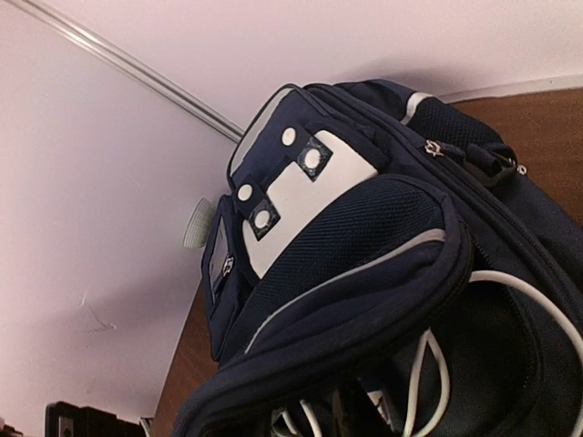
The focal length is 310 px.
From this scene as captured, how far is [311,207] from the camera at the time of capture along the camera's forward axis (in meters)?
0.208

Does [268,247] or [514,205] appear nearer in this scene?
[514,205]

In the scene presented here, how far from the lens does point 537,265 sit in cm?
10.4

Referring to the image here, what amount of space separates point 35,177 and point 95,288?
251mm

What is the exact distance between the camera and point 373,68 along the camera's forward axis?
38.6 cm

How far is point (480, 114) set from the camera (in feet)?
1.002

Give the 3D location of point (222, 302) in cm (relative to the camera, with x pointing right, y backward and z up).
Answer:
(-6.5, -26.2, -7.6)

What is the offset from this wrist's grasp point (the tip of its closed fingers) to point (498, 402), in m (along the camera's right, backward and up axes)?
(0.082, 0.000, -0.023)

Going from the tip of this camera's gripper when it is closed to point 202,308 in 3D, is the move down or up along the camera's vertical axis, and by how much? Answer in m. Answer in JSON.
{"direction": "down", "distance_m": 0.126}

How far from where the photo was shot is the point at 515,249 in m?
0.115

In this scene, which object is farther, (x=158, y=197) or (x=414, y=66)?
(x=158, y=197)

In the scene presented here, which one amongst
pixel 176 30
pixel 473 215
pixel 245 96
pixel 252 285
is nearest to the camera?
pixel 473 215

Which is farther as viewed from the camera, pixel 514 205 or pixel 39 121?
pixel 39 121

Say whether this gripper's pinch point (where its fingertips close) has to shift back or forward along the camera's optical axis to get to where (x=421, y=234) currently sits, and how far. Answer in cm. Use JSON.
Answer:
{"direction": "forward", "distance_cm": 3.5}

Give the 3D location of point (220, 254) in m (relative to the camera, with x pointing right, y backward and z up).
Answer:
(-0.073, -0.295, -0.037)

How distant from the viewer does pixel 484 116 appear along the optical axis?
301 mm

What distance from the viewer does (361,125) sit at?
8.15 inches

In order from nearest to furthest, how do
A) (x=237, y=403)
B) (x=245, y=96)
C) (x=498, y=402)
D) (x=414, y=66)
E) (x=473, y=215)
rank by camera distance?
(x=237, y=403) < (x=498, y=402) < (x=473, y=215) < (x=414, y=66) < (x=245, y=96)

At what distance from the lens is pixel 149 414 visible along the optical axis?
1.864 feet

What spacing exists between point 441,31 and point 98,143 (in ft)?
2.033

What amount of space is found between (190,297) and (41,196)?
15.48 inches

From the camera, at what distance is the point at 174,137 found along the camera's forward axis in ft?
2.096

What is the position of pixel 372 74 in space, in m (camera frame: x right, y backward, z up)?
(0.107, -0.396, 0.201)

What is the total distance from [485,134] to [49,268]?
69.2 centimetres

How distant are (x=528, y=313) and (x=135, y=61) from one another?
73.0 centimetres

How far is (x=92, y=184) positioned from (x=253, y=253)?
0.484 metres

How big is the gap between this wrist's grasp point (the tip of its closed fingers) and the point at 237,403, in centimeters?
3.0
